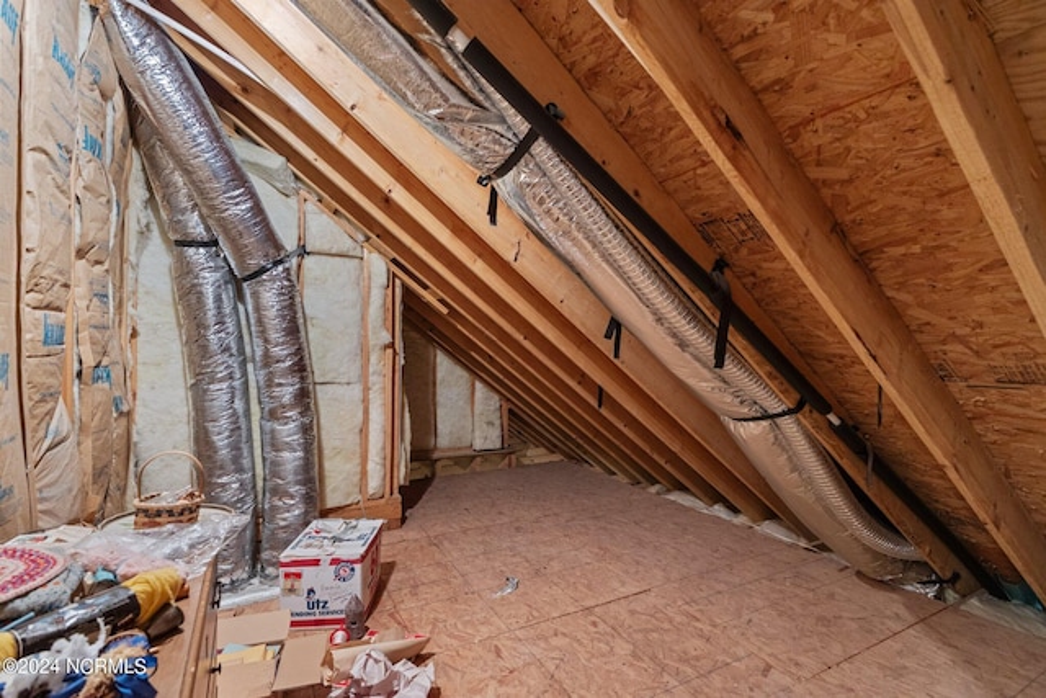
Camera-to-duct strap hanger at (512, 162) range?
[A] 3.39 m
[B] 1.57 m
B
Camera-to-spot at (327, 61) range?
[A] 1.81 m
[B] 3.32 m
A
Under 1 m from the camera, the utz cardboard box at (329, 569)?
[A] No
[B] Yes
A
